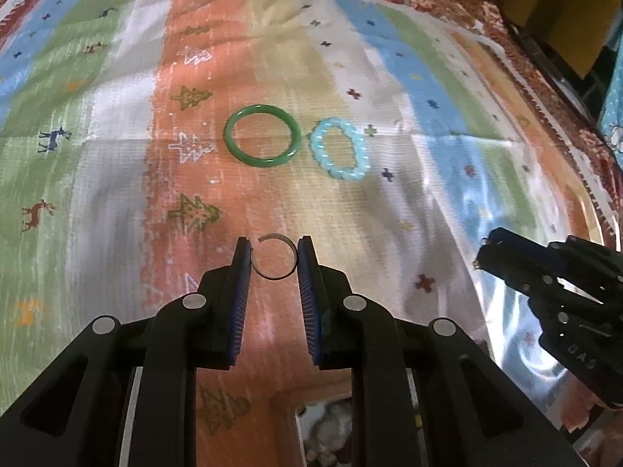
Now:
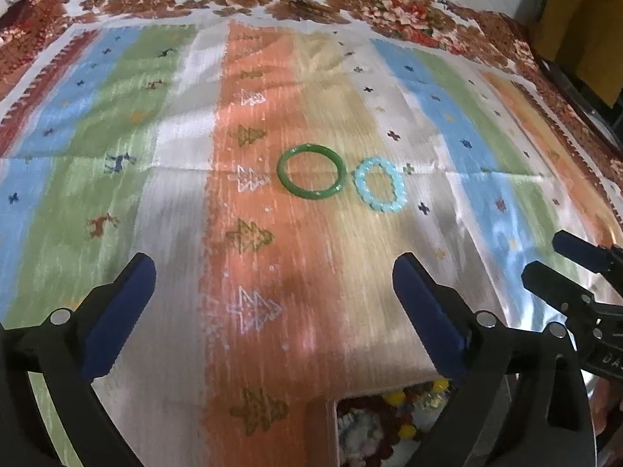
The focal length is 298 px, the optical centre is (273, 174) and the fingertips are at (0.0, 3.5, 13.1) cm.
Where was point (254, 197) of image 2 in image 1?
[198, 168]
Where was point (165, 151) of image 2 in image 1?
[101, 122]
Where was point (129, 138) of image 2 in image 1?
[64, 110]
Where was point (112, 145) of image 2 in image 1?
[46, 119]
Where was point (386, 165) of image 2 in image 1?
[345, 127]
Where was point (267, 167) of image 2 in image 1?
[212, 132]
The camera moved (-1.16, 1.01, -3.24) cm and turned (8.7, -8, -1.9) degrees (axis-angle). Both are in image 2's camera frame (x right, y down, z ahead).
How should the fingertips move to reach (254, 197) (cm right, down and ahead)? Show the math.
Match in image 1: (198, 168)
Lens distortion: too large to triangulate
Depth by eye: about 29.2 cm
Right of the camera = (x - centre x) * depth / focal length = (254 - 273) * 29.2 / 298 = -1.9 cm
Down from the camera = (y - centre y) * depth / focal length = (197 - 174) * 29.2 / 298 = 2.3 cm
Offset = (right, down, depth) - fingertips = (-1.9, 2.3, 29.2) - (0.0, 3.5, 13.1) = (-1.9, -1.2, 16.1) cm
Between the fingers? no
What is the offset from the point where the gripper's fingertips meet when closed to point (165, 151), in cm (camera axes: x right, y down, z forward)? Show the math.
Match in image 1: (101, 122)
Lens distortion: too large to triangulate
Depth by eye: about 31.4 cm
Right of the camera: about -12.0 cm
Down from the camera: about -2.6 cm
Offset = (right, down, depth) - fingertips = (-12.0, -2.6, 31.4) - (0.0, 3.5, 13.1) = (-12.0, -6.1, 18.3) cm
Between the fingers? no
